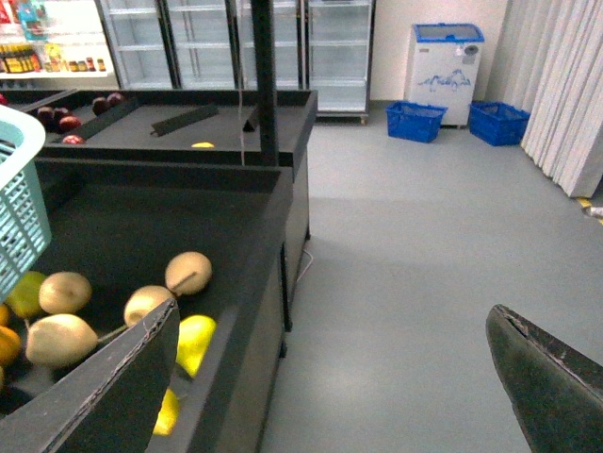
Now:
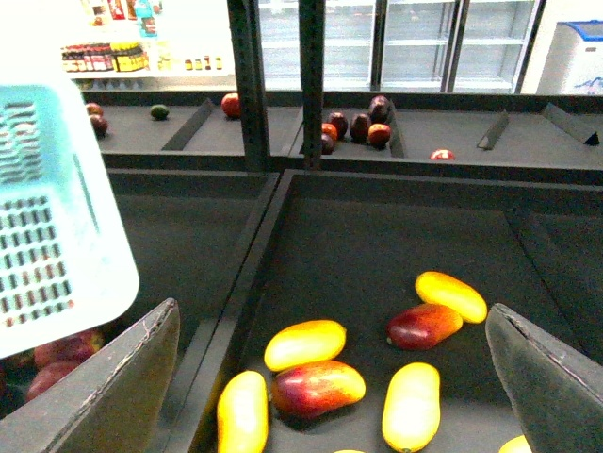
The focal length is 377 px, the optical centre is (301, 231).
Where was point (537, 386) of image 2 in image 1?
on the gripper
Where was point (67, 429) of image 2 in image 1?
on the gripper
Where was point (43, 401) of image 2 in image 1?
on the gripper
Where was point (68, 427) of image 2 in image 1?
on the gripper
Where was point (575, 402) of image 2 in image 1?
on the gripper
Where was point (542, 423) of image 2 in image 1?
on the gripper
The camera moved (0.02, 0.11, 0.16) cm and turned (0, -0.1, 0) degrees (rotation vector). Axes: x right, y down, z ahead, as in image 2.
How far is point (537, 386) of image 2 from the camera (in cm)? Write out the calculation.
Match in image 1: it moves with the camera, so can't triangulate
Depth ≈ 8.1 cm
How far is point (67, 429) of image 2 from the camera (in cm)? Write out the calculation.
Match in image 1: it moves with the camera, so can't triangulate
Depth ≈ 6.0 cm
